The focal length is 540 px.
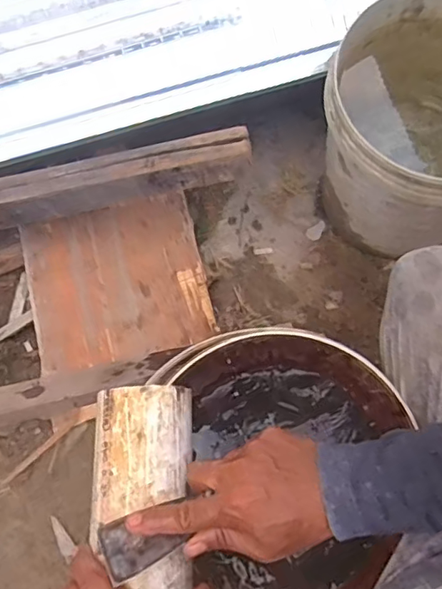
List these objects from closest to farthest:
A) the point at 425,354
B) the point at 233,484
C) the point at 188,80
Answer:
the point at 233,484, the point at 425,354, the point at 188,80

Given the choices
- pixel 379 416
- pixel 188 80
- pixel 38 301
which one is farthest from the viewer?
pixel 38 301

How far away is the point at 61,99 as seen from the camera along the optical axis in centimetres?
83.4

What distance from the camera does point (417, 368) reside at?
0.591 m

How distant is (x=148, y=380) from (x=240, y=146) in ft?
1.178

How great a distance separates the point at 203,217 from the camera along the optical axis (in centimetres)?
103.2

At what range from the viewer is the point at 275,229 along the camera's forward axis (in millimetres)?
1018

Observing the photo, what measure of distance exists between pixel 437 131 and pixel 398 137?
7.3 centimetres

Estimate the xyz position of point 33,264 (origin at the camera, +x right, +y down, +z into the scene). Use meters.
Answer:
(-0.323, -0.054, 0.966)

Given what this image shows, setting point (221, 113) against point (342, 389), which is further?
point (221, 113)

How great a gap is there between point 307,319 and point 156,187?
356mm

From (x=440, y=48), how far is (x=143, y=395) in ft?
2.330

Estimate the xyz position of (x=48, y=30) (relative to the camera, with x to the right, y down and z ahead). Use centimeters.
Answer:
(-27.1, -41.8, 84.7)

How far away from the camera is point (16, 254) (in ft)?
3.275

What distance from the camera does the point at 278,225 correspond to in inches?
40.05

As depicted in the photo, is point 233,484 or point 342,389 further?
point 342,389

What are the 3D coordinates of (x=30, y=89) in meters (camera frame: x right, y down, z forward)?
(-0.289, -0.314, 0.827)

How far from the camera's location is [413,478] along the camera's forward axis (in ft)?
1.351

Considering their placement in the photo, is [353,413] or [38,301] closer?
[353,413]

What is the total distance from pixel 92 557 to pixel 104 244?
59.4 cm

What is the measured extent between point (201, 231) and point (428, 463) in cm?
68.7

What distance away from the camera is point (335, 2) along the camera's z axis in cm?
85.9

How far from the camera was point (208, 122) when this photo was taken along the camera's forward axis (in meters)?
1.062
